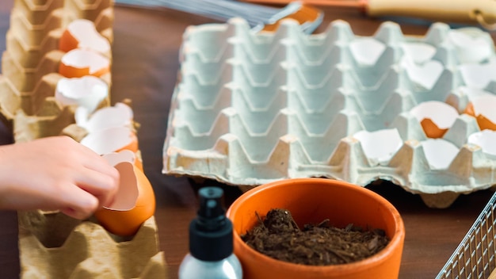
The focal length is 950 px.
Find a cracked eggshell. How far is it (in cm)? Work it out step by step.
Position in the image: (127, 198)
Edges: (124, 235), (130, 153)
Size in the image = √((130 − 124)² + (235 − 153)²) = 82 px
True size ≈ 5.4 cm
Distance = focal length × true size ÷ size in the image = 950 × 5.4 ÷ 82 = 62.6 cm
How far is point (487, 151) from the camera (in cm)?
75.3
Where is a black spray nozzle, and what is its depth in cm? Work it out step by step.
Position in the image: (211, 227)
Edges: (211, 187), (211, 260)
Size in the image = 260 − 187 = 73 px
True size ≈ 3.9 cm
Distance = focal length × true size ÷ size in the image = 950 × 3.9 ÷ 73 = 50.8 cm
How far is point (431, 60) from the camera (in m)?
0.946
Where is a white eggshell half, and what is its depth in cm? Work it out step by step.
Position in the image: (82, 91)
Edges: (55, 90), (108, 92)
Size in the image = √((108 − 55)² + (92 − 90)²) = 53 px
True size ≈ 4.3 cm
Distance = focal length × true size ÷ size in the image = 950 × 4.3 ÷ 53 = 77.1 cm
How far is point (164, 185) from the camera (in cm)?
75.5
